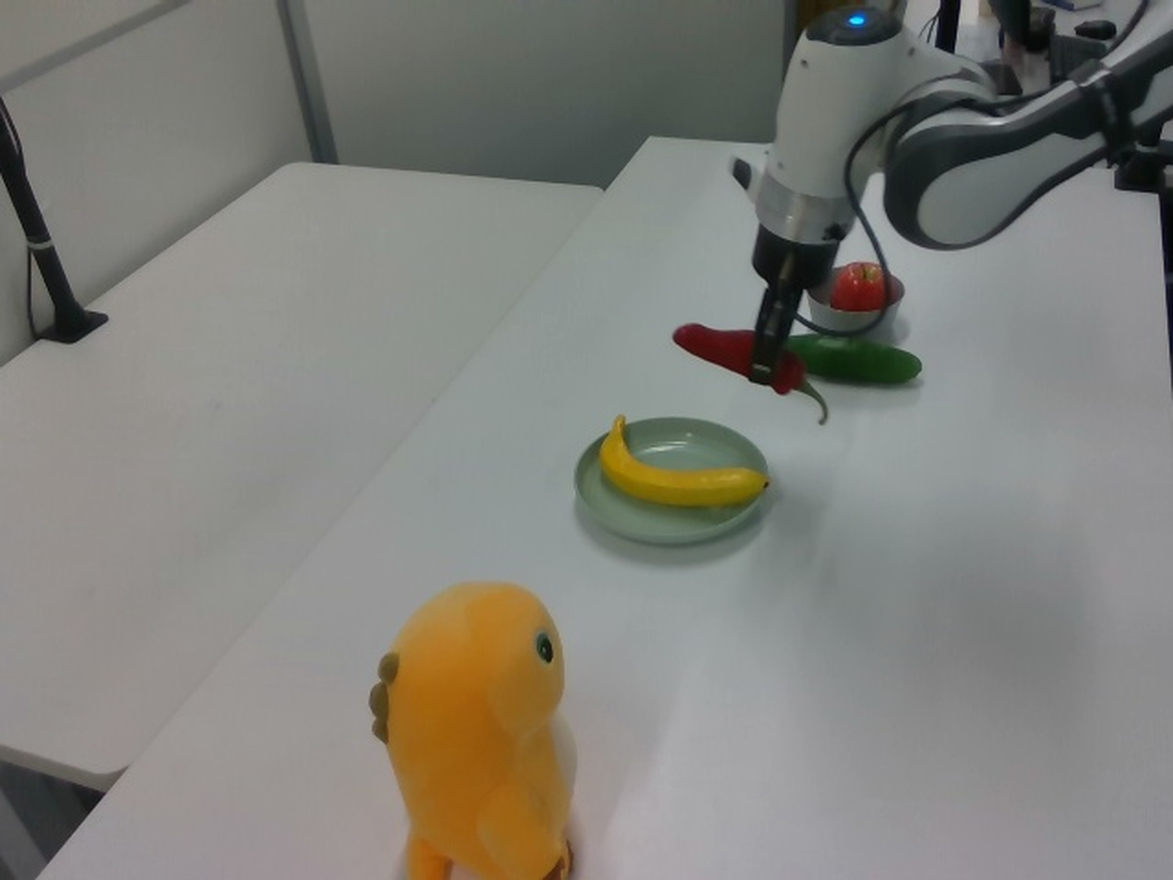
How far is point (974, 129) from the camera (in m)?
0.816
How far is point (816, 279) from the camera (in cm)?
99.9
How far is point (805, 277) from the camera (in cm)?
99.3
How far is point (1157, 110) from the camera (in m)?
0.789
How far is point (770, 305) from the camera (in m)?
1.016
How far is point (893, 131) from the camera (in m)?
0.873
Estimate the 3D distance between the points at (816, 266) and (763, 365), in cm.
12.7
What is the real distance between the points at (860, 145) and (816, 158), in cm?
3.5
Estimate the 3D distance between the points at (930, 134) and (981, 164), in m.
0.046
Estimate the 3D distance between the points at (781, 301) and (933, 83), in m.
0.229
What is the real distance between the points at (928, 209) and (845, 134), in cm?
10.2
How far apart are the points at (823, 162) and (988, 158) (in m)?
0.141
